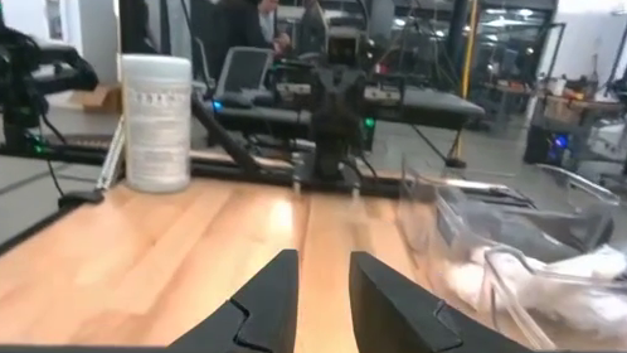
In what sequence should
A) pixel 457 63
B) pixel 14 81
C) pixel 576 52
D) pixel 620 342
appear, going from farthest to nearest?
1. pixel 576 52
2. pixel 457 63
3. pixel 14 81
4. pixel 620 342

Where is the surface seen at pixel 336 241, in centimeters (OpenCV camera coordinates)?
(3.2, 9.0, 56.2)

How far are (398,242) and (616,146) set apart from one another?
5.289 m

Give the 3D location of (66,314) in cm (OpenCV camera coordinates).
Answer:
(-22.4, 12.5, 35.1)

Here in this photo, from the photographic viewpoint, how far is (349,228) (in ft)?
1.985

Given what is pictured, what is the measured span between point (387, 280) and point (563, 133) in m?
5.674

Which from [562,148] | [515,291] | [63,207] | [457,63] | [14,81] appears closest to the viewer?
[515,291]

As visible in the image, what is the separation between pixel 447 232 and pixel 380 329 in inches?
18.46

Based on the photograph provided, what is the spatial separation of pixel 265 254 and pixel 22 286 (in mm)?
258

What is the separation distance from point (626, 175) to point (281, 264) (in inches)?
216.36

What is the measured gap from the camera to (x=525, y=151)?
5.321m

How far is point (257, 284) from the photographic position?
8.0cm

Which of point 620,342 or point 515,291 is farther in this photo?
point 620,342

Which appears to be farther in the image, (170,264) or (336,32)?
(336,32)

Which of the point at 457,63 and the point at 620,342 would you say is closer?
the point at 620,342

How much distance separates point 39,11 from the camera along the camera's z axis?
4.890 m

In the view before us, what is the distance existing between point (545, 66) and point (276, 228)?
6.029 metres

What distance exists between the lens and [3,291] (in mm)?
369

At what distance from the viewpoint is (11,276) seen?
395 mm

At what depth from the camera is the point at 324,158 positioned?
2.462 ft

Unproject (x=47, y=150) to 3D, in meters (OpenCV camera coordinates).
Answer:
(-0.520, -0.051, 0.768)

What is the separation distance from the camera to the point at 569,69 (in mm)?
5382

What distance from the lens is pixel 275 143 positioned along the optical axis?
1172mm
